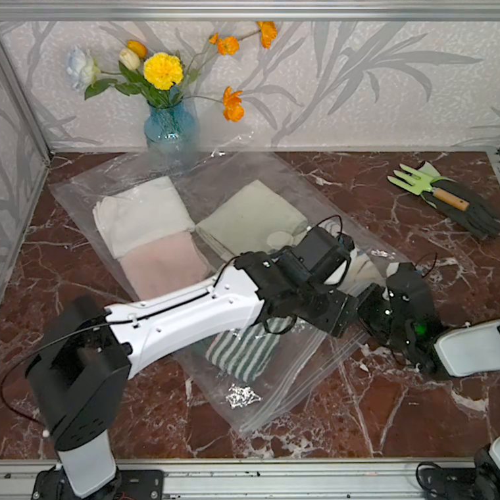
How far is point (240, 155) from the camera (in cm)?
121.4
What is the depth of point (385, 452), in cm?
79.3
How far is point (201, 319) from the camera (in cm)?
52.1
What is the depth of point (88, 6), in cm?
96.8
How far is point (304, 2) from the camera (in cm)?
97.4
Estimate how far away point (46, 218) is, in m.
1.103
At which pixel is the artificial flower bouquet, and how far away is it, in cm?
(160, 77), 92.3 cm
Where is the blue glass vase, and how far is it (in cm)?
(167, 130), 112.8 cm
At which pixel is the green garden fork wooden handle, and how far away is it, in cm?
(441, 195), 111.7 cm
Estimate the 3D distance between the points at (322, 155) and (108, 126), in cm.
54.2
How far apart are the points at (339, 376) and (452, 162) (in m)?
0.630
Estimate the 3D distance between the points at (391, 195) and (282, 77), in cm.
37.6
